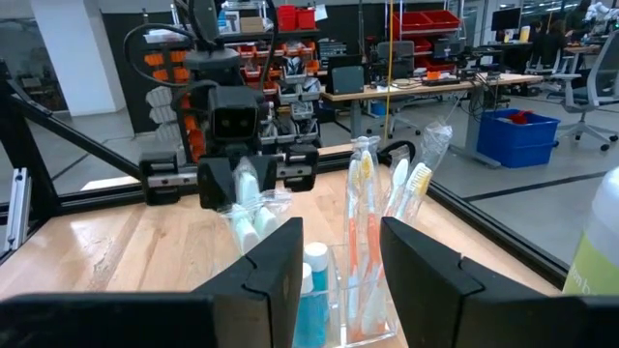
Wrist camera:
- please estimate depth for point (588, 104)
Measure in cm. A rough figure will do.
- Roughly 297 cm
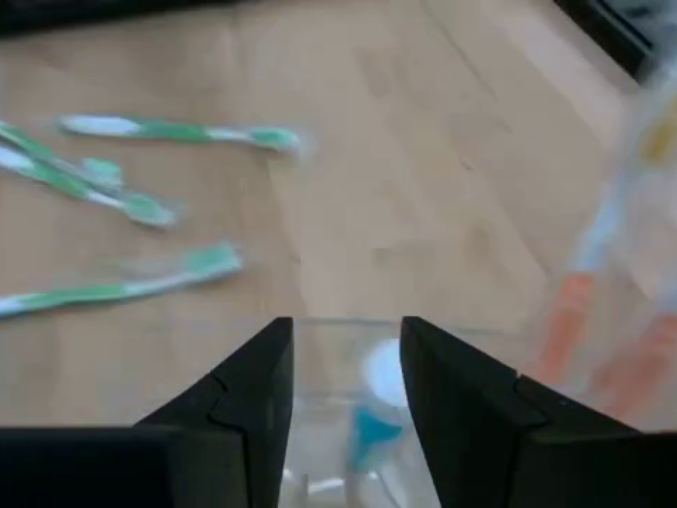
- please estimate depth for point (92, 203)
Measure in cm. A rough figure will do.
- Roughly 29 cm
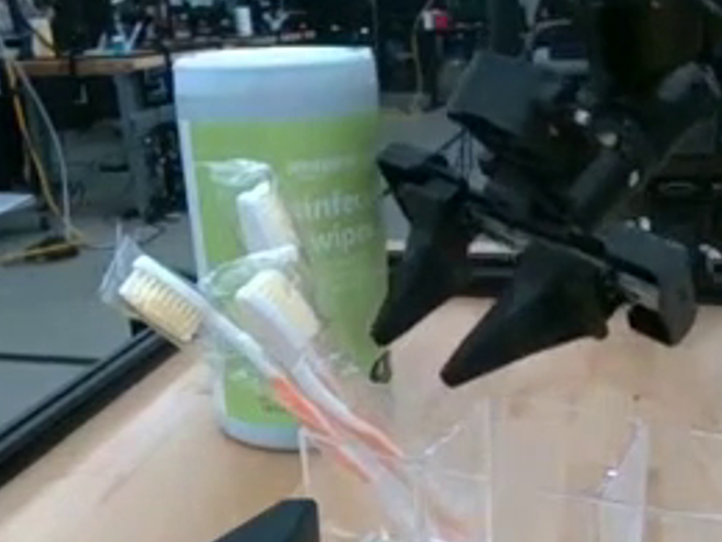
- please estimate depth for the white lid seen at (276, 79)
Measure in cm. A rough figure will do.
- Roughly 46 cm
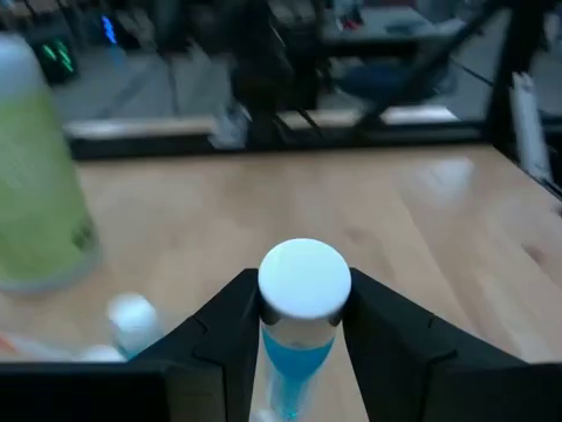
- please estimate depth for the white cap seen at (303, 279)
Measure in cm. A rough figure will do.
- Roughly 9 cm
